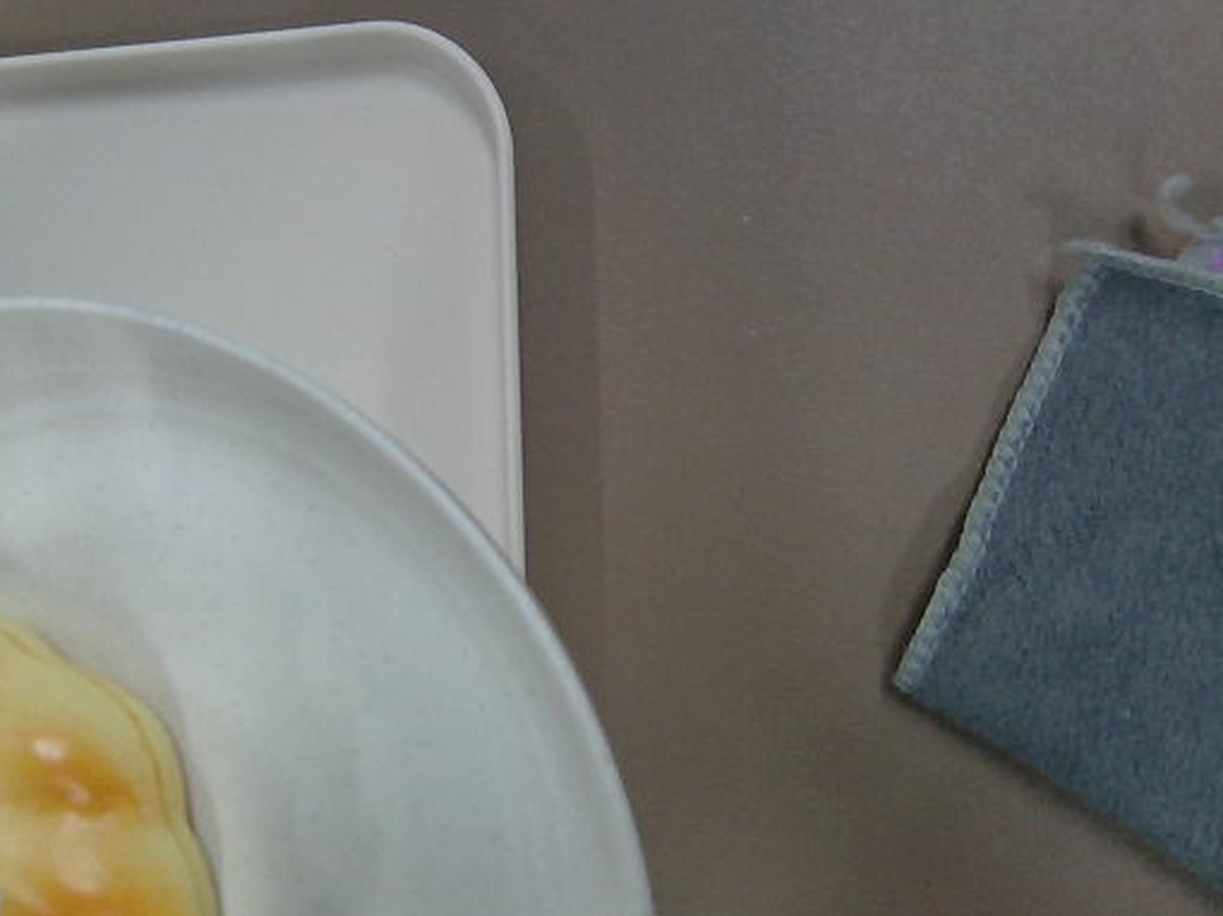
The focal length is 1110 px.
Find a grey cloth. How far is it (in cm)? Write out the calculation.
Pixel: (1118, 634)
Edges: (1106, 255), (1106, 814)
Span in pixels = 814 - 255 = 559 px
Actual span ≈ 11.8 cm
Depth = focal length · actual span / span in pixels = 1110 · 11.8 / 559 = 23.4 cm
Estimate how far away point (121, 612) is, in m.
0.198
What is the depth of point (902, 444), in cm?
25.2
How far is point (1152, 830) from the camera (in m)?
0.232
